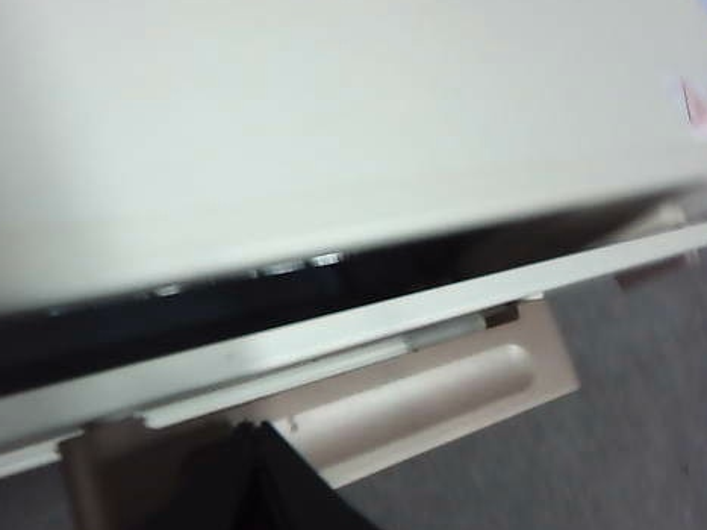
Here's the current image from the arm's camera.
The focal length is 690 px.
Compute the depth of the handle at (424, 399) in camera coordinates. (in cm)
Answer: 14.6 cm
Calculate the gripper-frame translation, excluding approach, that aligns the gripper with the handle at (424, 399). (in cm)
Answer: Right 3.5 cm / up 0.1 cm
